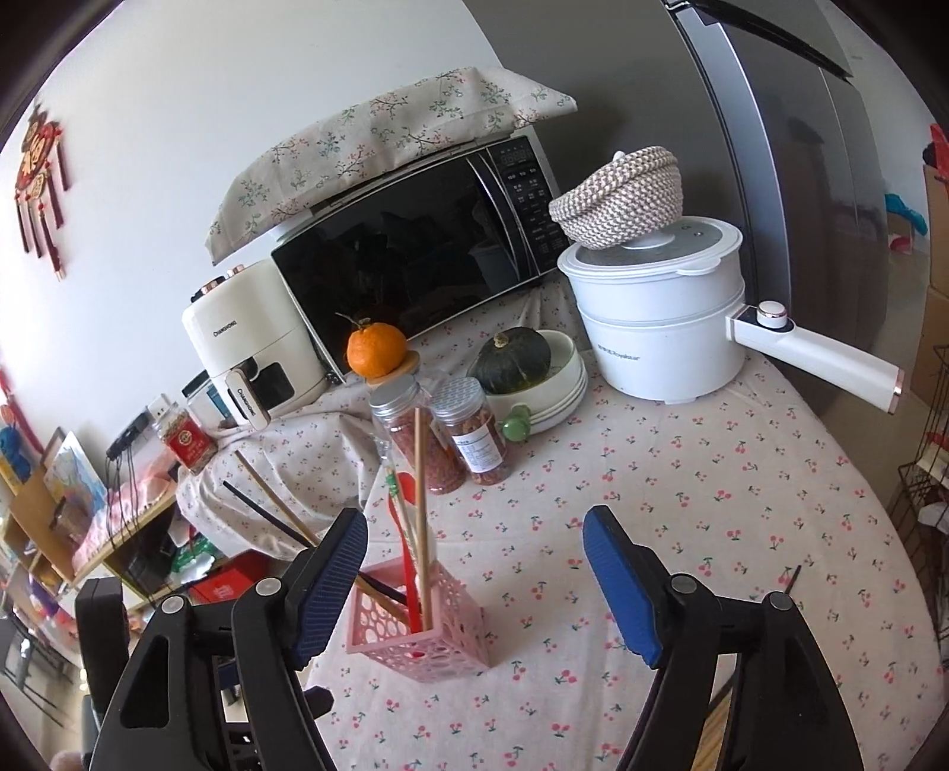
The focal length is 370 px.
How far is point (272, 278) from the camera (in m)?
0.56
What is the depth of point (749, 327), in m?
0.29
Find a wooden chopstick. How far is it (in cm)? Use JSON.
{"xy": [423, 547], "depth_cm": 21.9}
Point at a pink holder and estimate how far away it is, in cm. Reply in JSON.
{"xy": [452, 649], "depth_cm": 22.0}
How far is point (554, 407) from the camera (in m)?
0.43
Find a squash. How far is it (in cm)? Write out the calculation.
Pixel: (377, 346)
Edge pixels: (374, 378), (379, 323)
Apparent span = sqrt((379 - 374)**2 + (378 - 323)**2) = 55 px
Real span ~ 7.3 cm
Distance from the camera = focal length * real span / apparent span = 370 * 7.3 / 55 = 49.1 cm
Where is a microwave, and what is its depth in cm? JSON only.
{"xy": [456, 228], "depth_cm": 51.2}
